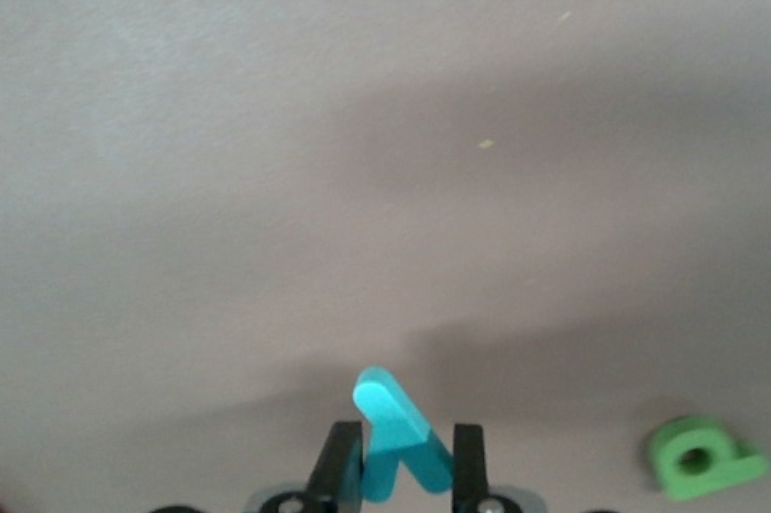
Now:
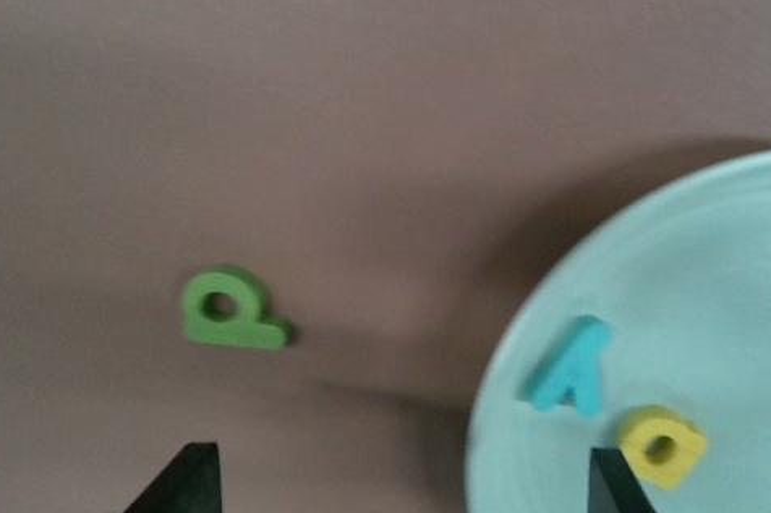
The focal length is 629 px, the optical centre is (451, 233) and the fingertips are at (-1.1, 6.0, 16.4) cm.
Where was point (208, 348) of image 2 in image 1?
[697, 501]
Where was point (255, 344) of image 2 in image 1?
[740, 480]
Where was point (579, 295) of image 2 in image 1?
out of view
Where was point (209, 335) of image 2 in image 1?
[694, 489]
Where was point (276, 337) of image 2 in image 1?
[757, 466]
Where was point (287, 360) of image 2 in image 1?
out of view
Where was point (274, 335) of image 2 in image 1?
[755, 465]
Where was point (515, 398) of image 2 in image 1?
out of view
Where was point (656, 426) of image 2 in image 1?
out of view
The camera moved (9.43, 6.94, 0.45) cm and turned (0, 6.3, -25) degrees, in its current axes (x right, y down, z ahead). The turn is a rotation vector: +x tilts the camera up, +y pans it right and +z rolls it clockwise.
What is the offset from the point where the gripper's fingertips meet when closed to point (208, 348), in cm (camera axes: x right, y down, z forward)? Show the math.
Match in image 1: (697, 501)
Lens distortion: small
Corrected for the turn = (697, 501) rotated by (0, -6.3, 25) degrees = (492, 557)
Disparity in x = 492 − 208 = 284 px
Pixels from centre = 492 − 451 = 41 px
Depth = (focal length × move right − pixels from centre × move ahead) / disparity = (629 × 9.43 − 41 × 0.45) / 284 = (5931.47 − 18.45) / 284 = 5913.02 / 284 = 20.8 cm
Right of the camera = (x − centre x) × depth / focal length = (208 − 451) × 20.8 / 629 = -8.0 cm
Down from the camera = (y − centre y) × depth / focal length = (348 − 233) × 20.8 / 629 = 3.8 cm
From the fingertips = (right, down, depth) − fingertips = (-8.0, 3.8, 20.8) − (-1.1, 6.0, 16.4) = (-6.9, -2.2, 4.4) cm
Is that point where the fingertips would close? no
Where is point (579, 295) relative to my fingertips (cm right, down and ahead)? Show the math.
Match in image 1: out of view, so can't triangulate
Depth by eye ≈ 19.4 cm
Right of the camera = (x − centre x) × depth / focal length = (579 − 451) × 19.4 / 629 = 3.9 cm
Down from the camera = (y − centre y) × depth / focal length = (295 − 233) × 19.4 / 629 = 1.9 cm
From the fingertips = (right, down, depth) − fingertips = (3.9, 1.9, 19.4) − (-1.1, 6.0, 16.4) = (5.0, -4.1, 3.0) cm
Is that point where the fingertips would close? no
